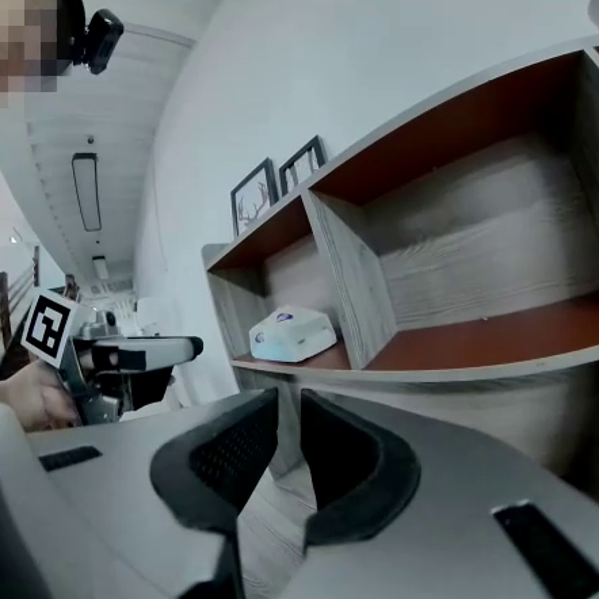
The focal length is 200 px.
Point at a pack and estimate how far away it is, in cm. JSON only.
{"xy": [294, 336], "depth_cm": 29.2}
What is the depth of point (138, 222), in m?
2.160
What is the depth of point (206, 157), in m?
0.641
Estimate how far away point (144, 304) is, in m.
1.109
